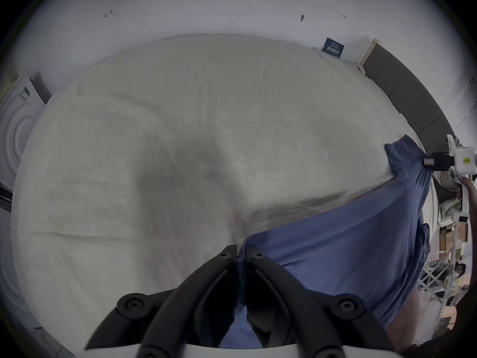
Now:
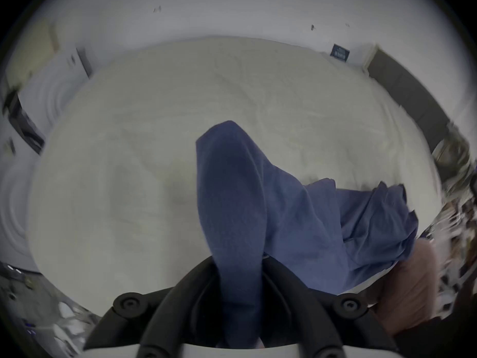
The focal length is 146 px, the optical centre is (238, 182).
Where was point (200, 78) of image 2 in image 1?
[130, 129]
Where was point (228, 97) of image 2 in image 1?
[177, 192]
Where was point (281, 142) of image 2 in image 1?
hidden
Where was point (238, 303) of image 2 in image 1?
moved
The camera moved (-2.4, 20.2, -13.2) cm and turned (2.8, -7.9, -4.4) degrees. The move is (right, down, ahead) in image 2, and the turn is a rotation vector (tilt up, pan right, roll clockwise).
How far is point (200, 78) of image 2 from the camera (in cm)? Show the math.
In image 1: (130, 129)
Lens distortion: too large to triangulate
Depth by eye ≈ 32.6 cm
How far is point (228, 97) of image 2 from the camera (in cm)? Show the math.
In image 1: (177, 192)
Lens distortion: too large to triangulate
Depth by eye ≈ 29.1 cm
